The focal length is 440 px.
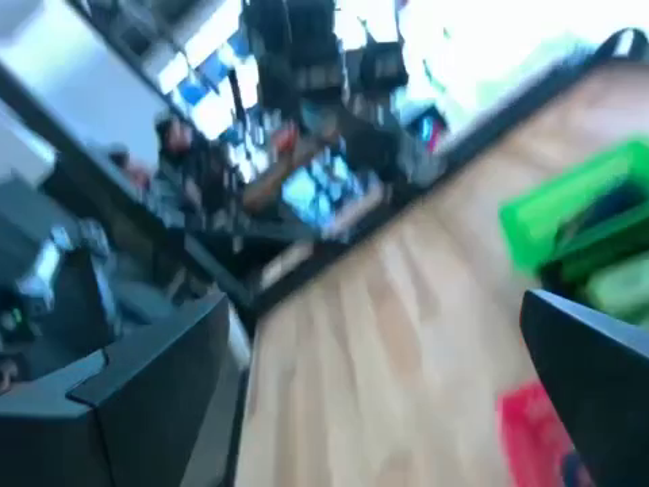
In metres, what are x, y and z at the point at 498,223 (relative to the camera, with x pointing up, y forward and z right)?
(0.025, 0.548, 0.220)

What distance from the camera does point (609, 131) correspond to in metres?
0.527

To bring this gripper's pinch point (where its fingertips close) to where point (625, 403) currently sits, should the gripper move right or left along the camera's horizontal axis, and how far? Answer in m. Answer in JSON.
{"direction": "right", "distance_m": 0.039}

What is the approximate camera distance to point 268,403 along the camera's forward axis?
1.963ft

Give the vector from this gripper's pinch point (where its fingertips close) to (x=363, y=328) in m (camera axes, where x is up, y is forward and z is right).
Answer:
(-0.093, 0.474, 0.036)

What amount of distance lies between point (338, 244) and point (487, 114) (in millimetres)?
352

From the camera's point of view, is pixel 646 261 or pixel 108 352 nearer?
pixel 108 352

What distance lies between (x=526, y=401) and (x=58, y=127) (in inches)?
27.39

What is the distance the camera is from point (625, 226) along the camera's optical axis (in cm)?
33.9

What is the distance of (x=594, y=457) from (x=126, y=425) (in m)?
0.088

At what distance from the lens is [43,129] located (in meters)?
0.653

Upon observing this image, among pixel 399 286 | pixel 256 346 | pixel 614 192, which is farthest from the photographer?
pixel 256 346

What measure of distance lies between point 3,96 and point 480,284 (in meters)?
0.687

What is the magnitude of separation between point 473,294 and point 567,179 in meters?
0.155

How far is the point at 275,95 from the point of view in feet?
1.485

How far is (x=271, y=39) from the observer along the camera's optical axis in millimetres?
431

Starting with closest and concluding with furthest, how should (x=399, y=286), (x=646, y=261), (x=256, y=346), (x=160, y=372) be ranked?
1. (x=160, y=372)
2. (x=646, y=261)
3. (x=399, y=286)
4. (x=256, y=346)

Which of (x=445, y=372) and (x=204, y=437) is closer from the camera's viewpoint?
(x=445, y=372)

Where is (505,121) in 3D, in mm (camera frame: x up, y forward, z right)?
(210, 738, 309)

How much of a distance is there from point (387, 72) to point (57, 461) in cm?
45.5

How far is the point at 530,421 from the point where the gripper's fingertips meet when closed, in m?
0.256

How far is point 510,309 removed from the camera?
1.426 feet

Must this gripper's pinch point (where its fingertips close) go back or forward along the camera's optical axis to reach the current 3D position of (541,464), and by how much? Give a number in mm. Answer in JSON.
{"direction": "forward", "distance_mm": 177}

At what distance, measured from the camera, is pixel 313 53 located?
439 mm

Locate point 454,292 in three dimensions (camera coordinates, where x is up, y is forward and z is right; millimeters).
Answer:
(-58, 508, 153)

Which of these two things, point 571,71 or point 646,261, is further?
point 571,71

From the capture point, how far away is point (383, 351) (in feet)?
1.705
